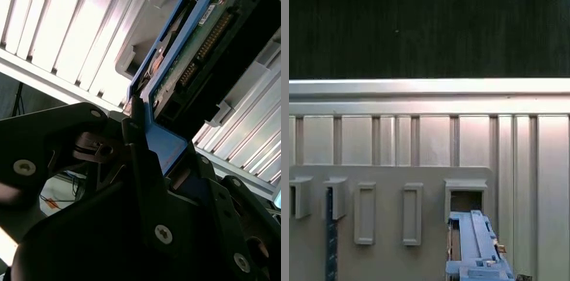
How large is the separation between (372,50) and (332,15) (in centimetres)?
17.4

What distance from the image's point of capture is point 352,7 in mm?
1236

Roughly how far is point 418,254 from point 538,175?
14.4 centimetres

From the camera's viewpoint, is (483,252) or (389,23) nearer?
(483,252)

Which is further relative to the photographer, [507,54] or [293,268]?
[507,54]

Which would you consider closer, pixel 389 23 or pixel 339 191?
pixel 339 191

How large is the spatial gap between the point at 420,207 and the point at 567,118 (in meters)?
0.171

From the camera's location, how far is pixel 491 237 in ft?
0.621

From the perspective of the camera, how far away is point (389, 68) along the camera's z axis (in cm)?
122.1

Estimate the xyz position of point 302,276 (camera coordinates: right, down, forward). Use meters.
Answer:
(-0.128, 0.137, 0.390)

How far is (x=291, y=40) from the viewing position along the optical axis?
125.2 cm

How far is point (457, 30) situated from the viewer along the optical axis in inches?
47.51

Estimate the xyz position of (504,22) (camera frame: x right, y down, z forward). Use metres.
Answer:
(0.236, -0.373, 1.196)

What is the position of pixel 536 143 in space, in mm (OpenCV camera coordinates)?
(109, 3, 382)

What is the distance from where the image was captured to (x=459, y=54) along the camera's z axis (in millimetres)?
1204

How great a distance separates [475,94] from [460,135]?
4.4 centimetres

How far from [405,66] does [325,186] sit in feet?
2.942

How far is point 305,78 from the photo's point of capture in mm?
1247

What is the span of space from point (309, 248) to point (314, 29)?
1.005 metres

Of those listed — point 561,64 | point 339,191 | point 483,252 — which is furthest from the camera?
point 561,64

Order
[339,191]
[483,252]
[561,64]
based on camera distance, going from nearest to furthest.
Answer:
1. [483,252]
2. [339,191]
3. [561,64]

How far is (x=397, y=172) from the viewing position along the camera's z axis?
0.381 m

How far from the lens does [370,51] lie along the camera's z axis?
122.8 cm
